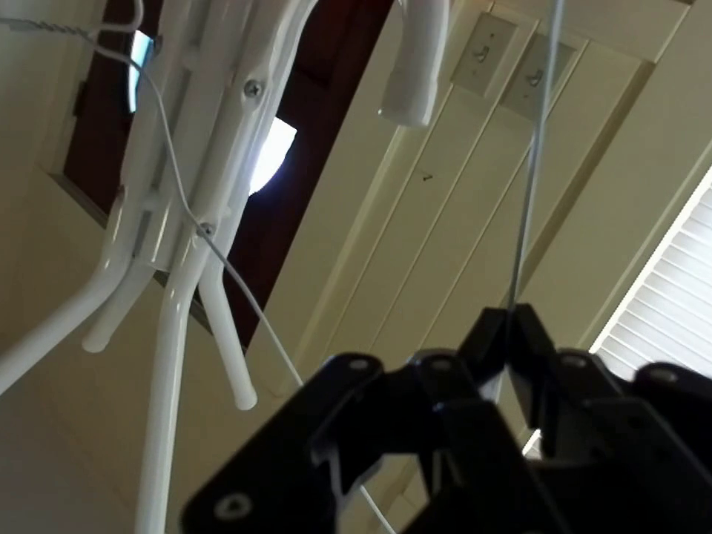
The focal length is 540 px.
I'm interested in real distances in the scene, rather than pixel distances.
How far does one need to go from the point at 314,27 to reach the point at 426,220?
463 millimetres

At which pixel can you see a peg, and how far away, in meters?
[413, 82], 0.188 meters

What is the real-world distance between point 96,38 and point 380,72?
103.8 centimetres

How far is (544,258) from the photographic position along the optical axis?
2.619ft

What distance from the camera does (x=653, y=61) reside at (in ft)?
2.288

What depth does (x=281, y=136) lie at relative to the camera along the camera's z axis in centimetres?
112.8

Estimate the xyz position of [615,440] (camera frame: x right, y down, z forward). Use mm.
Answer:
(44, 30, 89)

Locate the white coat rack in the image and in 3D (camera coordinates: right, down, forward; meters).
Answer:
[231, 156], at (-0.066, -0.059, 0.297)

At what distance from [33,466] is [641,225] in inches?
58.44

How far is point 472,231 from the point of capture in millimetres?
871

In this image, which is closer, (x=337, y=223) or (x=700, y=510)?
(x=700, y=510)

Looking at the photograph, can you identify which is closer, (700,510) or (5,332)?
(700,510)

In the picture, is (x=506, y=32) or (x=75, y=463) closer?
(x=506, y=32)

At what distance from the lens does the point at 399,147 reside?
948mm

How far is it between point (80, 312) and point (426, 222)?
0.664m

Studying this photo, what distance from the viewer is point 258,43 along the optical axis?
278mm

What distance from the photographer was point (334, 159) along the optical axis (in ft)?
3.356

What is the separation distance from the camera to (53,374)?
1.599 meters

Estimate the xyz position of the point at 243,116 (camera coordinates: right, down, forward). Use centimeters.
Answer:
(-5.7, -7.7, 28.7)

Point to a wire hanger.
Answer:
(538,141)
